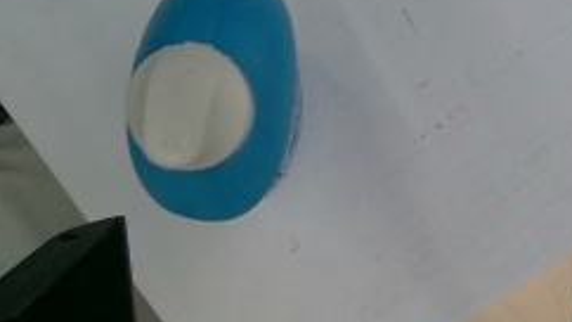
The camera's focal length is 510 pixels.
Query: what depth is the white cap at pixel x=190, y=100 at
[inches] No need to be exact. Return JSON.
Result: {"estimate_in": 5}
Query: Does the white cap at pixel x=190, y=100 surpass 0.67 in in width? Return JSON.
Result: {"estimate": true}
